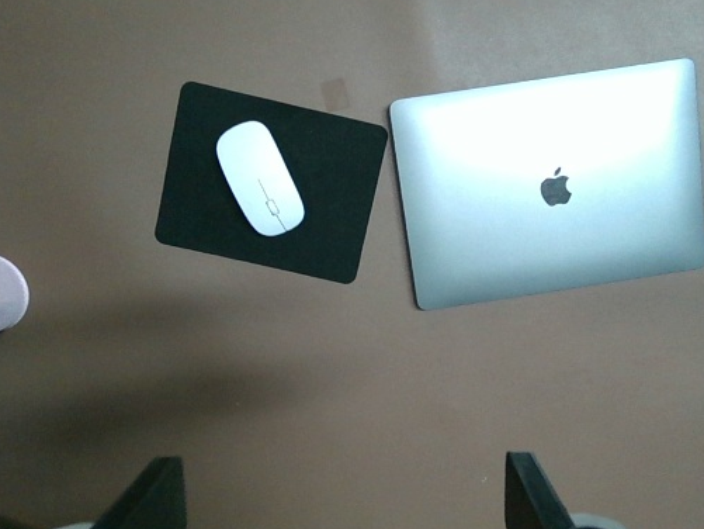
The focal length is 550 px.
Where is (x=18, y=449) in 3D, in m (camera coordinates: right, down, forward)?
(-0.357, 0.199, 0.603)

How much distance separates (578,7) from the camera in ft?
1.681

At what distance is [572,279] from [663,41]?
0.821 feet

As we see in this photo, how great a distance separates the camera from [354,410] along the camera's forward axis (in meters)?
0.584

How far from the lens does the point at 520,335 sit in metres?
0.565

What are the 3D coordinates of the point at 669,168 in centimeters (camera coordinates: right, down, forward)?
(31.9, -9.7, 52.6)

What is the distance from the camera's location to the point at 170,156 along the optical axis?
21.59 inches

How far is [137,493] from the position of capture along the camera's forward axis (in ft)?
0.428

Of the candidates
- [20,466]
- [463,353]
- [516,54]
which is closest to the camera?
[516,54]

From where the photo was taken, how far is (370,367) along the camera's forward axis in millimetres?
576

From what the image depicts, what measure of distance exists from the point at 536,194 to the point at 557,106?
0.290ft

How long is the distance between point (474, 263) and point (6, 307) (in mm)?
464

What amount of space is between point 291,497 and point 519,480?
20.64 inches

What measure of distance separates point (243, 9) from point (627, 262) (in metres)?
0.457

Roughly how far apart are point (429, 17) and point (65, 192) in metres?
0.399

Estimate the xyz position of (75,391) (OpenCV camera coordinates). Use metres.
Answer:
(-0.292, 0.135, 0.591)

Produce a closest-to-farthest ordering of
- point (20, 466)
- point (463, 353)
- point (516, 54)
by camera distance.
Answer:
point (516, 54), point (463, 353), point (20, 466)

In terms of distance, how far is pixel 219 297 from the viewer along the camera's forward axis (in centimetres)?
57.0

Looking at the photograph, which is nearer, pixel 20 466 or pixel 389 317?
pixel 389 317

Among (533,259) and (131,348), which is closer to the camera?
(533,259)

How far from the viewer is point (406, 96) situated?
1.743 ft

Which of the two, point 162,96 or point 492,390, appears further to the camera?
point 492,390

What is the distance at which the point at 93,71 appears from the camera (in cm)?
53.9
